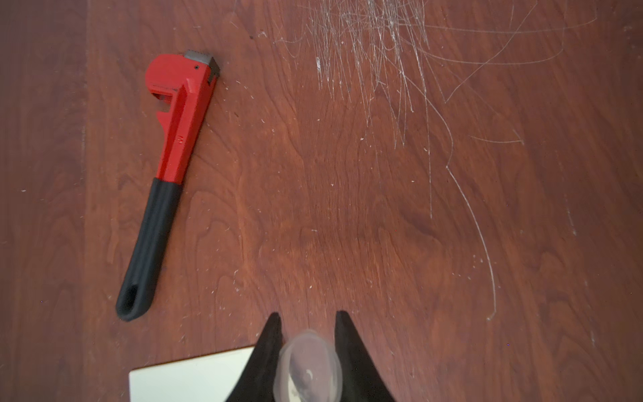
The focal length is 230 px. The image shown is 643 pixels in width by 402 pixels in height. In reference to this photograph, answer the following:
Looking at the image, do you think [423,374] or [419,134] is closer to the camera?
[423,374]

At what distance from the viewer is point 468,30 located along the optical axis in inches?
8.33

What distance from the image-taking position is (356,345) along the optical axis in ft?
0.237

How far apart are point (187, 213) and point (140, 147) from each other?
8.1cm

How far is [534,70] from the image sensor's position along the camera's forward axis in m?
0.200

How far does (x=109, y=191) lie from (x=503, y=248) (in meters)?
0.347

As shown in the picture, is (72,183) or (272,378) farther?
(72,183)

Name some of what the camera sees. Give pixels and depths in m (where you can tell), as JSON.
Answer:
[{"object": "clear cap", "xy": [308, 365]}, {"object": "red pipe wrench", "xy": [181, 115], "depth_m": 0.206}]

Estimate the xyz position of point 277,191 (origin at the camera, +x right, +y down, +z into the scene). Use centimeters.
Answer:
(-2.8, -0.4, 20.1)

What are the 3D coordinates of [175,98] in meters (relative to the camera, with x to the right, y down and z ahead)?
(-0.118, -0.081, 0.201)

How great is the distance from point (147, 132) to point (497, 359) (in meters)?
0.347

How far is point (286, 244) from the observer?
0.630ft

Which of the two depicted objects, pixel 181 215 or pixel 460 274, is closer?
pixel 460 274

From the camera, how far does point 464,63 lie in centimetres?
20.6

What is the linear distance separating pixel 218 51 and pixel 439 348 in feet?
1.042

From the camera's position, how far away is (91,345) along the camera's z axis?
0.191m

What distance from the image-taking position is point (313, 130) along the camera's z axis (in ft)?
0.680

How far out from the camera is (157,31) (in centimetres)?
24.1
